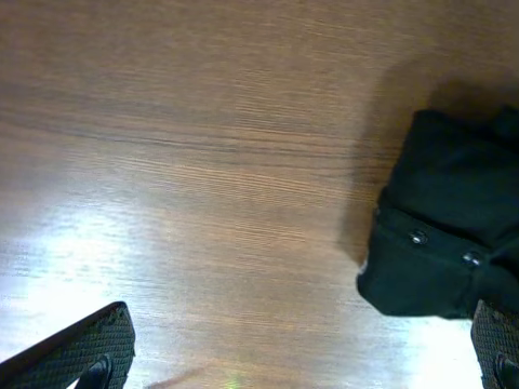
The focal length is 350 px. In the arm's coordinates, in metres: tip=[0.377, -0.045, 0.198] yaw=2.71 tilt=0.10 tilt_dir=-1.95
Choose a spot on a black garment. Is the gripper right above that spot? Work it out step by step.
Black garment: pixel (513, 226)
Where the gripper would land: (306, 148)
Error right in the image ≈ 0.145 m
Error up in the image ≈ -0.039 m
Image right, in the arm's axes = (cos(yaw), sin(yaw)) = (cos(2.71), sin(2.71)) = (-0.908, 0.418)
Image up, in the arm's axes = (-sin(yaw), cos(yaw)) = (-0.418, -0.908)
Move = error right · image right + error up · image up = 0.145 · (-0.908, 0.418) + (-0.039) · (-0.418, -0.908) = (-0.115, 0.096) m
Goal = tip + move = (0.377, -0.045) + (-0.115, 0.096) = (0.262, 0.051) m
Distance to move = √((-0.115)² + 0.096²) = 0.150 m
Lined up (within 0.02 m)? 0.150 ≥ 0.02, so no
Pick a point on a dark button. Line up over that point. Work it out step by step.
Dark button: pixel (418, 237)
Where the gripper would land: (306, 148)
Error right in the image ≈ 0.085 m
Error up in the image ≈ -0.056 m
Image right, in the arm's axes = (cos(yaw), sin(yaw)) = (cos(2.71), sin(2.71)) = (-0.908, 0.418)
Image up, in the arm's axes = (-sin(yaw), cos(yaw)) = (-0.418, -0.908)
Move = error right · image right + error up · image up = 0.085 · (-0.908, 0.418) + (-0.056) · (-0.418, -0.908) = (-0.054, 0.086) m
Goal = tip + move = (0.377, -0.045) + (-0.054, 0.086) = (0.323, 0.041) m
Distance to move = √((-0.054)² + 0.086²) = 0.102 m
Lined up before the move (within 0.02 m)? 0.102 ≥ 0.02, so no
